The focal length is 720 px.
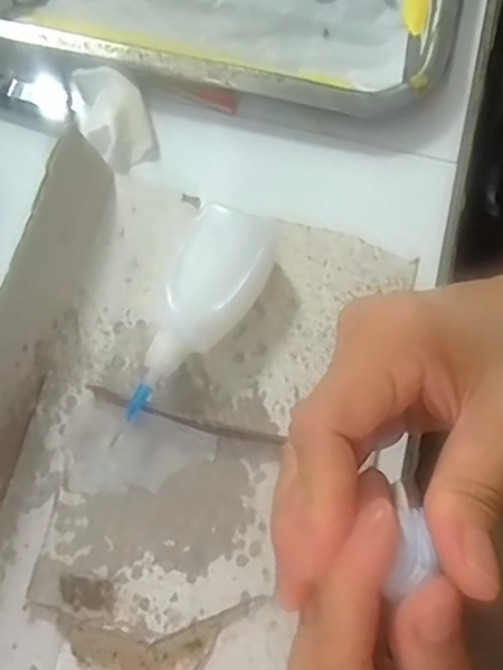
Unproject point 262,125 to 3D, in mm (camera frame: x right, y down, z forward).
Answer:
(5, -107, 371)

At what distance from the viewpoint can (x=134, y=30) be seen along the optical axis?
382 mm

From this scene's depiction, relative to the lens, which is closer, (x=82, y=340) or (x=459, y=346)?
(x=459, y=346)

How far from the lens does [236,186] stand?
382mm

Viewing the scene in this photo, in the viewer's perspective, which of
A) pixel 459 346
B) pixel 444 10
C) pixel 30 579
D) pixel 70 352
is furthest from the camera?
pixel 444 10

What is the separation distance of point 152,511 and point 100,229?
13.6cm

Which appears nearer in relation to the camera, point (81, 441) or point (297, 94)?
point (81, 441)

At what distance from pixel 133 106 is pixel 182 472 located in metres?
0.180

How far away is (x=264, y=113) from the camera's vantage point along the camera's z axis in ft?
1.208

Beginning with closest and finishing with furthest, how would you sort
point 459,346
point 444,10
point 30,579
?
point 459,346 < point 30,579 < point 444,10

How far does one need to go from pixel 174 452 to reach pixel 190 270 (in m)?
0.081

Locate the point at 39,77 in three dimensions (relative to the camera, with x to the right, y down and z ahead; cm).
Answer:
(-10.8, -13.1, 36.7)

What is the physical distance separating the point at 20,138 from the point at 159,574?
0.225 meters

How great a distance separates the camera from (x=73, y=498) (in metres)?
0.314

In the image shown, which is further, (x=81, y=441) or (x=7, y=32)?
(x=7, y=32)

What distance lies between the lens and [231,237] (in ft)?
1.067

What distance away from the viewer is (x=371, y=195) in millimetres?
375

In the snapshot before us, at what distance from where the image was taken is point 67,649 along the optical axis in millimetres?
298

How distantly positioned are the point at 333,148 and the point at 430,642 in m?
0.249

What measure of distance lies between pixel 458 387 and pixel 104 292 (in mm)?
187

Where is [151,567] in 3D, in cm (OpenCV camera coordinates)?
(-4.3, 10.0, 30.8)

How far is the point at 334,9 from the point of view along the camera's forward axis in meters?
0.385

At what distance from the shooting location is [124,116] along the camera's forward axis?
355 millimetres
